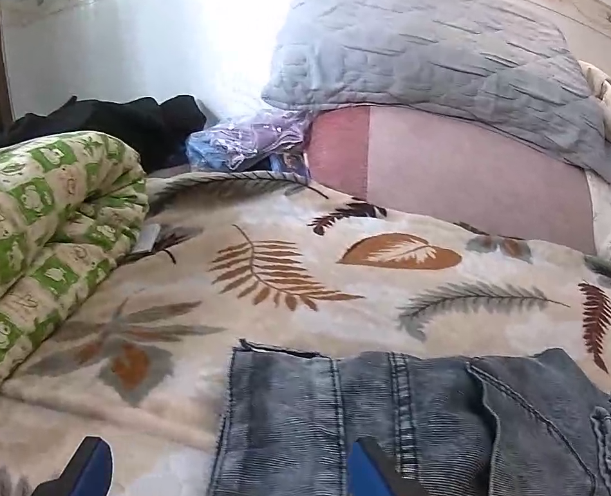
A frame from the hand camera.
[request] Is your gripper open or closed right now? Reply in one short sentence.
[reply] My gripper is open, with its two blue-tipped fingers spread apart.
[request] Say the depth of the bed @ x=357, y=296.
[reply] About 39.4 cm.
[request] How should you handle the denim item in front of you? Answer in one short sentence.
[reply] Pinch a fold of the denim firmly and lift it slowly so the blanket underneath isn't dragged along.
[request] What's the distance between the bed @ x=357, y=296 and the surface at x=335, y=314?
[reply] About 4.2 cm.
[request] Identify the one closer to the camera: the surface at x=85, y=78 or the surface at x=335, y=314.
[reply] The surface at x=335, y=314.
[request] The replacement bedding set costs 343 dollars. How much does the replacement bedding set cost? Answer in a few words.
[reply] 343 dollars
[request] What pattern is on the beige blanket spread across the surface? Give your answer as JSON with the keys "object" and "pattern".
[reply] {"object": "beige blanket", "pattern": "leaves"}
